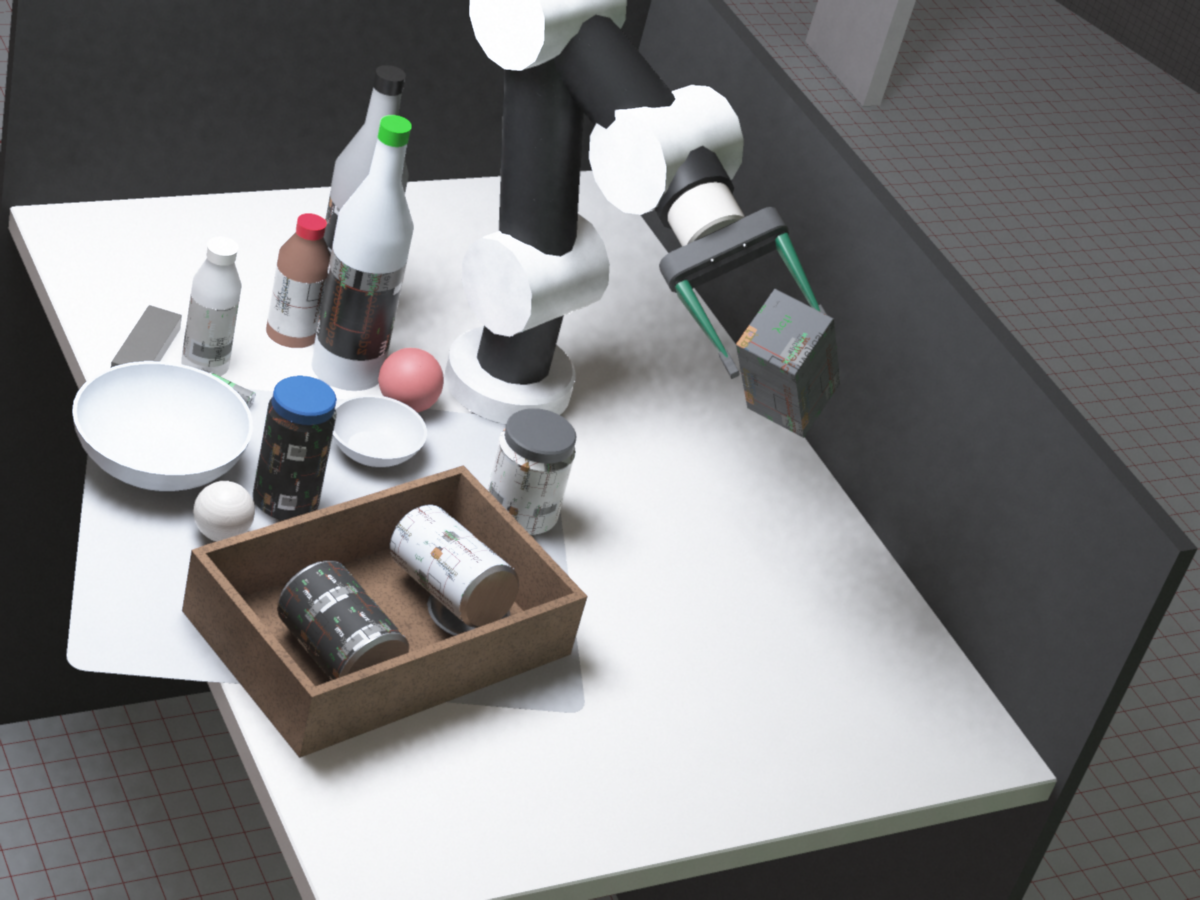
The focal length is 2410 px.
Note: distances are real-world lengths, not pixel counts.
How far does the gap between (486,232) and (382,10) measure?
286 millimetres

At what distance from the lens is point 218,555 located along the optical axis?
2.15 meters

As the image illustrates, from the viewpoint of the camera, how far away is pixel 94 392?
91.53 inches

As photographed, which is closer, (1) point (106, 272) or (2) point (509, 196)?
(2) point (509, 196)

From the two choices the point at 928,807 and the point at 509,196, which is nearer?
the point at 928,807

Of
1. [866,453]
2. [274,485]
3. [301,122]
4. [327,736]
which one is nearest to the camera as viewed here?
[327,736]

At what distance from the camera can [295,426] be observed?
222.8cm

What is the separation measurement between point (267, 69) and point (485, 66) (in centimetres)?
26.3

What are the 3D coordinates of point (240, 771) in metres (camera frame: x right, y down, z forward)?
(-0.469, 0.419, 3.142)

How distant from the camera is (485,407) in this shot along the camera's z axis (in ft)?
8.14

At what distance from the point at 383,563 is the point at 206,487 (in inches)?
7.13

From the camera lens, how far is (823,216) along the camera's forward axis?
2513 mm

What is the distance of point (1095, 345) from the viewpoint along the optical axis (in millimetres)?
4406

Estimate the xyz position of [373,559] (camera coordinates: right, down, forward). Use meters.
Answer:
(-0.215, 0.104, 2.284)

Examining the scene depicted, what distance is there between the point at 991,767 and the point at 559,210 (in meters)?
0.68

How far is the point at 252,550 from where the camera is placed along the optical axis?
7.126ft

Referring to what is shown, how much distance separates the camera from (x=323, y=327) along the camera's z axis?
2.45 meters
